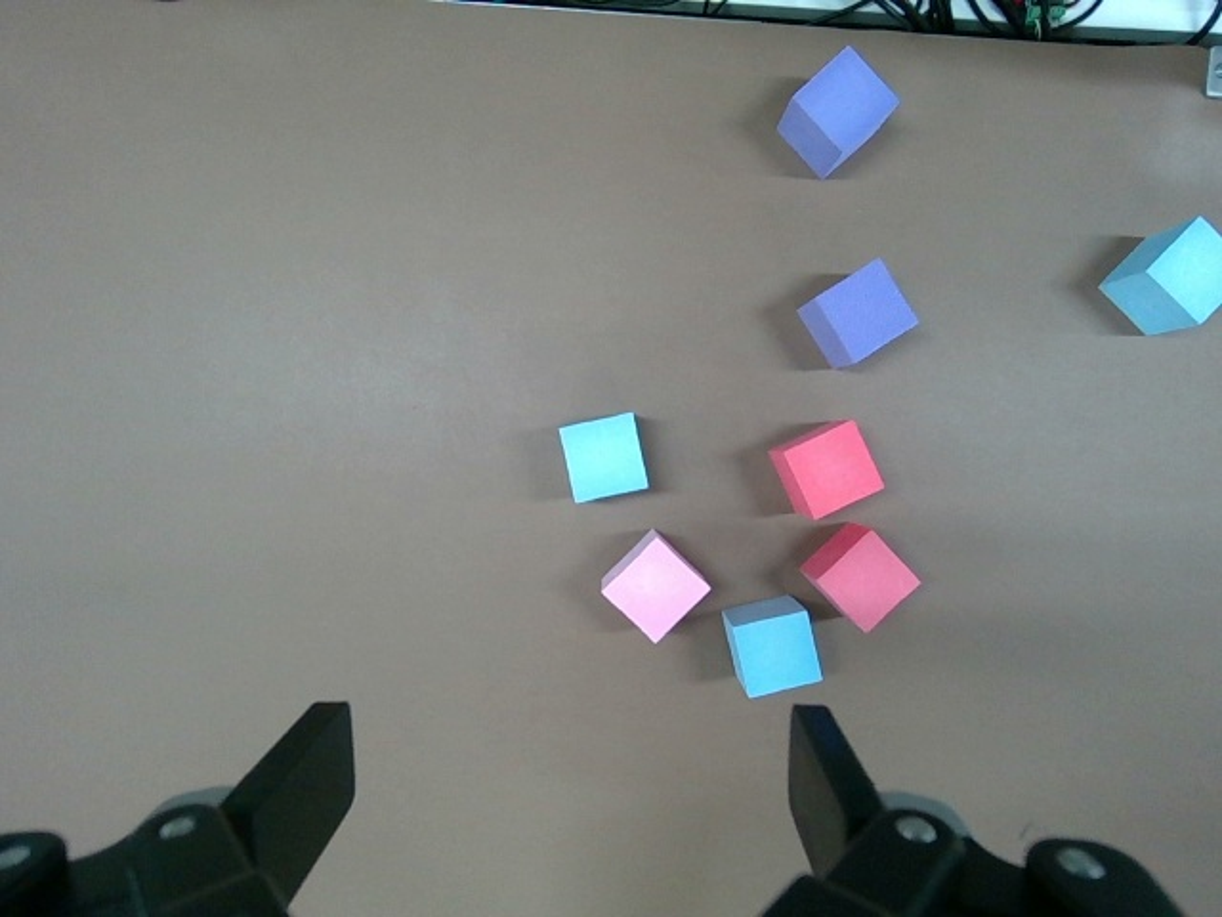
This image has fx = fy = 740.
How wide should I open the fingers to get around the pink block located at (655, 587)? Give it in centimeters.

6.5

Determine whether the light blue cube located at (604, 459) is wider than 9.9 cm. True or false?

false

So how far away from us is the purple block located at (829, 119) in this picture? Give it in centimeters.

56.9

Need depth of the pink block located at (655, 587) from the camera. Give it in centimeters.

58.5

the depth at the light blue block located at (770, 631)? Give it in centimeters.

58.6

